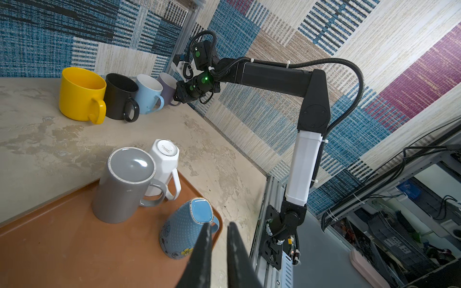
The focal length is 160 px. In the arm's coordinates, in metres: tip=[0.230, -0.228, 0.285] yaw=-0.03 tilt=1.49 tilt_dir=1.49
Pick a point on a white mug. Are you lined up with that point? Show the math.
White mug: at (164, 152)
Spot straight below the gripper: (220, 232)
Offset right in the image ≈ -0.044 m
Offset up in the image ≈ 0.221 m
Image right, in the arm's axes = (cos(yaw), sin(yaw)) = (cos(-0.03), sin(-0.03)) = (1.000, -0.030)
Image up, in the arm's axes = (-sin(yaw), cos(yaw)) = (0.030, 1.000)
Move = offset right × image right + offset up × image up = -0.044 × (1.000, -0.030) + 0.221 × (0.030, 1.000) = (-0.037, 0.222) m
Target = tip + move = (0.230, -0.228) + (-0.037, 0.222) = (0.193, -0.006) m
Length of the move = √((-0.037)² + 0.222²) = 0.225 m
Lined up (within 0.02 m)? 0.225 ≥ 0.02, so no
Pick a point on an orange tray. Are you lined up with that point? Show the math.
Orange tray: at (61, 248)
Spot straight below the gripper: (220, 232)
Offset right in the image ≈ -0.118 m
Offset up in the image ≈ 0.074 m, after correcting for the viewing angle (in raw pixels, the point is below the landing spot)
Image right, in the arm's axes = (cos(yaw), sin(yaw)) = (cos(-0.03), sin(-0.03)) = (1.000, -0.030)
Image up, in the arm's axes = (-sin(yaw), cos(yaw)) = (0.030, 1.000)
Move = offset right × image right + offset up × image up = -0.118 × (1.000, -0.030) + 0.074 × (0.030, 1.000) = (-0.116, 0.078) m
Target = tip + move = (0.230, -0.228) + (-0.116, 0.078) = (0.114, -0.150) m
Length of the move = √((-0.116)² + 0.078²) = 0.140 m
Lined up (within 0.02 m)? 0.140 ≥ 0.02, so no
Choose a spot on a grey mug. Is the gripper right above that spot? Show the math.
Grey mug: at (127, 178)
Spot straight below the gripper: (220, 232)
Offset right in the image ≈ -0.077 m
Offset up in the image ≈ 0.134 m
Image right, in the arm's axes = (cos(yaw), sin(yaw)) = (cos(-0.03), sin(-0.03)) = (1.000, -0.030)
Image up, in the arm's axes = (-sin(yaw), cos(yaw)) = (0.030, 1.000)
Move = offset right × image right + offset up × image up = -0.077 × (1.000, -0.030) + 0.134 × (0.030, 1.000) = (-0.073, 0.136) m
Target = tip + move = (0.230, -0.228) + (-0.073, 0.136) = (0.157, -0.092) m
Length of the move = √((-0.073)² + 0.136²) = 0.154 m
Lined up (within 0.02 m)? 0.154 ≥ 0.02, so no
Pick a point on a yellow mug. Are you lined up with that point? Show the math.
Yellow mug: at (82, 105)
Spot straight below the gripper: (220, 232)
Offset right in the image ≈ -0.250 m
Offset up in the image ≈ 0.312 m
Image right, in the arm's axes = (cos(yaw), sin(yaw)) = (cos(-0.03), sin(-0.03)) = (1.000, -0.030)
Image up, in the arm's axes = (-sin(yaw), cos(yaw)) = (0.030, 1.000)
Move = offset right × image right + offset up × image up = -0.250 × (1.000, -0.030) + 0.312 × (0.030, 1.000) = (-0.241, 0.320) m
Target = tip + move = (0.230, -0.228) + (-0.241, 0.320) = (-0.011, 0.092) m
Length of the move = √((-0.241)² + 0.320²) = 0.401 m
Lined up (within 0.02 m)? 0.401 ≥ 0.02, so no
